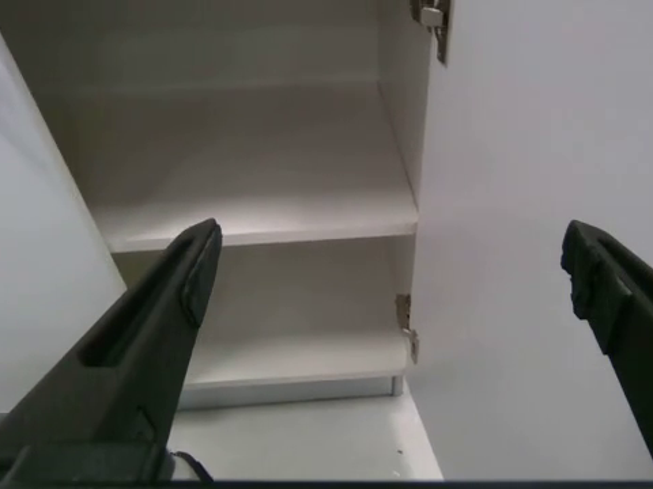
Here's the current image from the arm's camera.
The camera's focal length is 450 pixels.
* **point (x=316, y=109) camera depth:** 747 mm
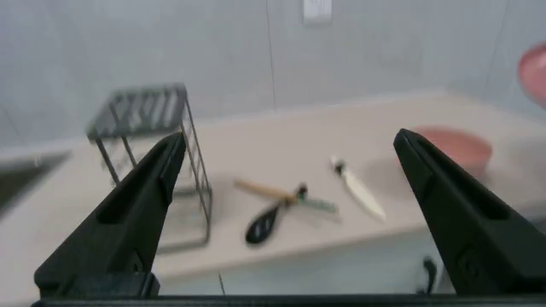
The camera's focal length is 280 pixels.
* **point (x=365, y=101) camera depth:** 965 mm
